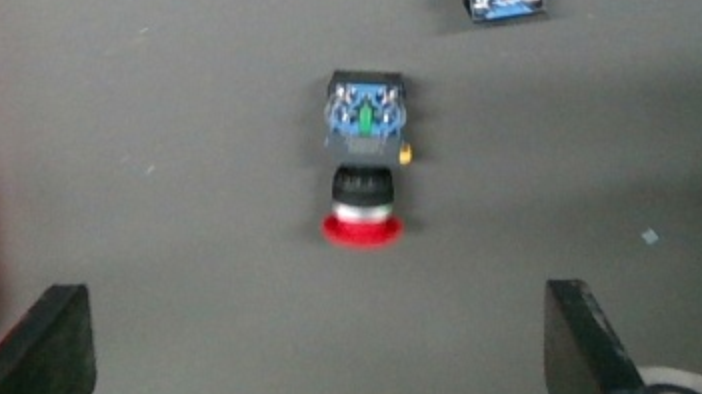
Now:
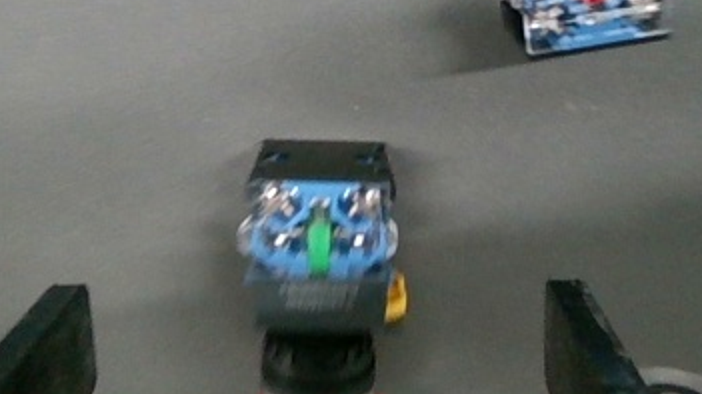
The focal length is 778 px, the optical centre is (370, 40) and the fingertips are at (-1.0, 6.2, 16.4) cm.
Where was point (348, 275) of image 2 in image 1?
[380, 136]
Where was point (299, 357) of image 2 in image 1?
[353, 179]
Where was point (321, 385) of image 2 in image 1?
[364, 194]
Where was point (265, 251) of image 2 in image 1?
[337, 122]
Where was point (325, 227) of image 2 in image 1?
[368, 109]
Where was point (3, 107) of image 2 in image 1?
[196, 48]
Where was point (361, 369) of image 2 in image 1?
[386, 188]
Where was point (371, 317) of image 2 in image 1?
[392, 159]
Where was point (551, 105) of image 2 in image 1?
[490, 52]
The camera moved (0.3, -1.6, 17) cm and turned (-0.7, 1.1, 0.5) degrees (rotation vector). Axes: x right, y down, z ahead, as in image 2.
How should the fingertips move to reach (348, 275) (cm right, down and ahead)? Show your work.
Match in image 1: (380, 136)
Lens distortion: small
Without the rotation = (380, 136) rotated by (0.7, -1.1, -0.5) degrees = (366, 126)
Shift in y = 126 - 275 = -149 px
Pixels from centre = 126 - 40 = 86 px
Depth = (focal length · move down - pixels from centre · move ahead) / shift = (778 · (-1.6) - 86 · 17) / (-149) = (-1244.8 - 1462) / (-149) = -2706.8 / (-149) = 18.2 cm
Right of the camera = (x - centre x) · depth / focal length = (348 - 370) · 18.2 / 778 = -0.5 cm
Down from the camera = (y - centre y) · depth / focal length = (275 - 40) · 18.2 / 778 = 5.5 cm
From the fingertips = (right, down, depth) - fingertips = (-0.5, 5.5, 18.2) - (-1.0, 6.2, 16.4) = (0.5, -0.7, 1.8) cm
Would closing now pinch that exact spot? no
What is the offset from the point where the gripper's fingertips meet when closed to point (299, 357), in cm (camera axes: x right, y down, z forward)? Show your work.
Match in image 1: (353, 179)
Lens distortion: small
Without the rotation = (353, 179) rotated by (0.7, -1.1, -0.5) degrees = (339, 169)
Shift in y = 169 - 357 = -188 px
Pixels from centre = 169 - 40 = 129 px
Depth = (focal length · move down - pixels from centre · move ahead) / shift = (778 · (-1.6) - 129 · 17) / (-188) = (-1244.8 - 2193) / (-188) = -3437.8 / (-188) = 18.3 cm
Right of the camera = (x - centre x) · depth / focal length = (299 - 370) · 18.3 / 778 = -1.7 cm
Down from the camera = (y - centre y) · depth / focal length = (357 - 40) · 18.3 / 778 = 7.5 cm
From the fingertips = (right, down, depth) - fingertips = (-1.7, 7.5, 18.3) - (-1.0, 6.2, 16.4) = (-0.7, 1.3, 1.9) cm
Would closing now pinch that exact spot? no
